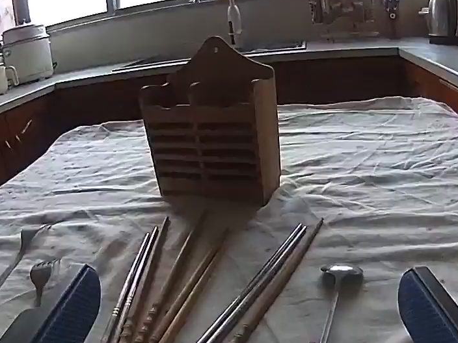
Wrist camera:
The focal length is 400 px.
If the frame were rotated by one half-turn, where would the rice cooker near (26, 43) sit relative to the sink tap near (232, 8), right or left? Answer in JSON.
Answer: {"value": "right"}
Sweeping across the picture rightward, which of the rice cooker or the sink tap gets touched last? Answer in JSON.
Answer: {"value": "the sink tap"}
